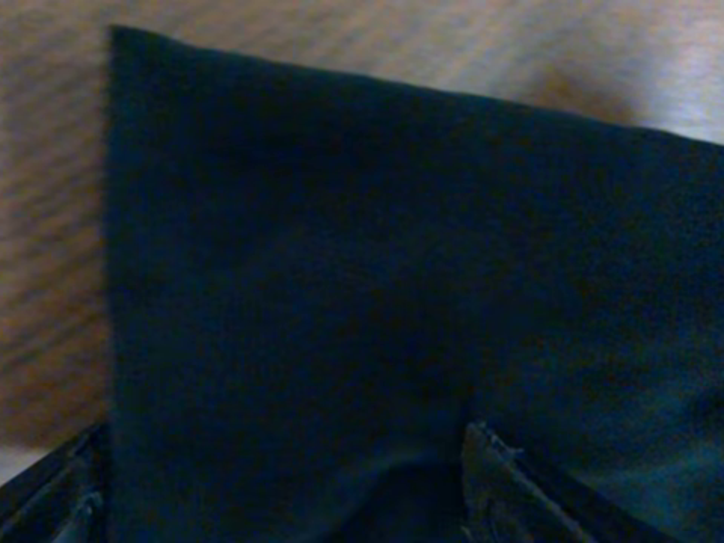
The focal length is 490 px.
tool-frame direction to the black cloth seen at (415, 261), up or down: up
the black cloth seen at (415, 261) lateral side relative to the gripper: right
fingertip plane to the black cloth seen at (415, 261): 2.6 centimeters
